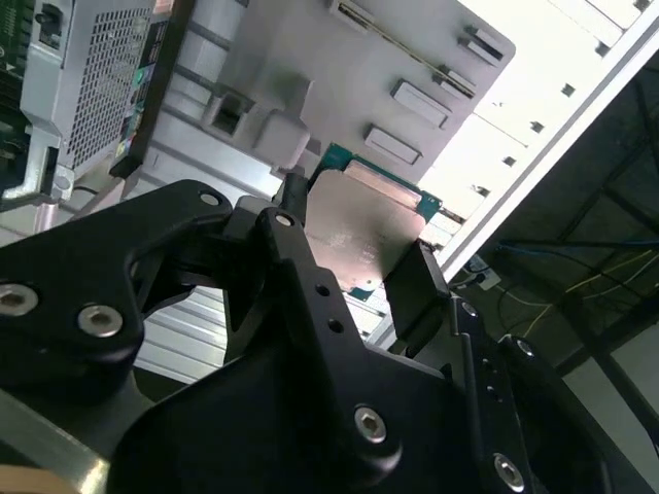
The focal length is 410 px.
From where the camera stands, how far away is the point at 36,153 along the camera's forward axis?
0.251 metres

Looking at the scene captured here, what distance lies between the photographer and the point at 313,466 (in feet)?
0.198

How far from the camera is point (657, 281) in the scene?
59.52 inches

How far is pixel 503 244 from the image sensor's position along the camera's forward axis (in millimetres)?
1390

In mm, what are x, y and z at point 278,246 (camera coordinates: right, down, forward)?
(-11, 0, 94)

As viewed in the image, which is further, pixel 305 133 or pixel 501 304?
pixel 501 304

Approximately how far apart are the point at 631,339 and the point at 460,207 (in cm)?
117.5

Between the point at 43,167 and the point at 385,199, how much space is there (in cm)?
23.5

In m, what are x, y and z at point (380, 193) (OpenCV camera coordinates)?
(0.018, -0.017, 0.136)

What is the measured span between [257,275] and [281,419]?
41mm

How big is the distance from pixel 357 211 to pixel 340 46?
0.873 ft

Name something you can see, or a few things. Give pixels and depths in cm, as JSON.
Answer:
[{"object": "cpu", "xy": [367, 221], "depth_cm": 14.2}]

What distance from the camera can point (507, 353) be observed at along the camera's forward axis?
108 millimetres

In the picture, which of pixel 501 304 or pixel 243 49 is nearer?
pixel 243 49

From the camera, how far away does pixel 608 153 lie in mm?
1235

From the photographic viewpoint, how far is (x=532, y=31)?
13.81 inches

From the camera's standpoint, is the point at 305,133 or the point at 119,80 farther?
the point at 119,80

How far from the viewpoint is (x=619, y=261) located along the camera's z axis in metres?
1.459
